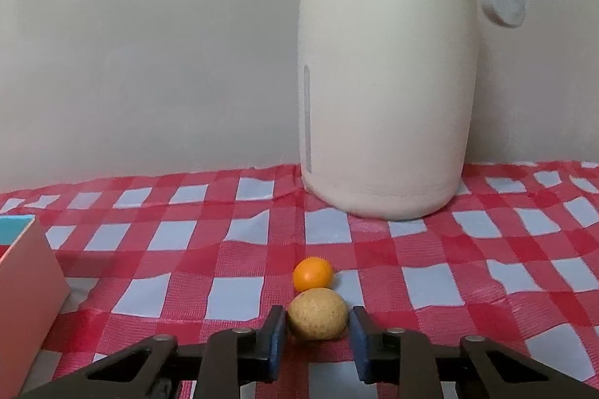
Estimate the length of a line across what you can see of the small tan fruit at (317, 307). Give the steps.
Physical span ≈ 2.3 cm
Edges: (317, 288), (317, 339)
Apparent span = 339 - 288 = 51 px
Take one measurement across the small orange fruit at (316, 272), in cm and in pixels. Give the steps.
Physical span ≈ 2.1 cm
Edges: (293, 276), (333, 270)
Apparent span = √((333 - 293)² + (276 - 270)²) = 40 px
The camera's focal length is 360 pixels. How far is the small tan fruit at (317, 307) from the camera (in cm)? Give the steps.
Depth = focal length · physical span / apparent span = 360 · 2.3 / 51 = 16.2 cm
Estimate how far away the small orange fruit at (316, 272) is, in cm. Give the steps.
Depth = focal length · physical span / apparent span = 360 · 2.1 / 40 = 18.9 cm
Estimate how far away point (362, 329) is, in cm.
11.9
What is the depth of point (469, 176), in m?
0.311
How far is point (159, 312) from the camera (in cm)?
18.3
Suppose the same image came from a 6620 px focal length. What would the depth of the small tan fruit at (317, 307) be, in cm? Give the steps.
Depth = focal length · physical span / apparent span = 6620 · 2.3 / 51 = 298.5 cm
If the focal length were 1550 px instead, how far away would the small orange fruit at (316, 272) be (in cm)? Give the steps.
Depth = focal length · physical span / apparent span = 1550 · 2.1 / 40 = 81.4 cm
